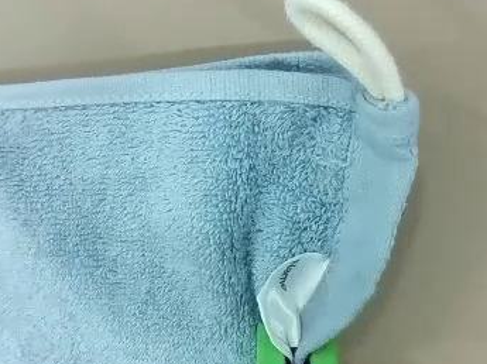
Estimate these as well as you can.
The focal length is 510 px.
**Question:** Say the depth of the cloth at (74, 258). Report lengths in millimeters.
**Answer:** 143mm from the camera.

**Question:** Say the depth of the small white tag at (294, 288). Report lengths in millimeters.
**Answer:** 130mm from the camera.

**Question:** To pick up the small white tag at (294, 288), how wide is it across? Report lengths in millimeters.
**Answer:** Around 12mm across.

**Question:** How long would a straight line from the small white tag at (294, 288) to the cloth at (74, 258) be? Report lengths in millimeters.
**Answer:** That's roughly 67mm.

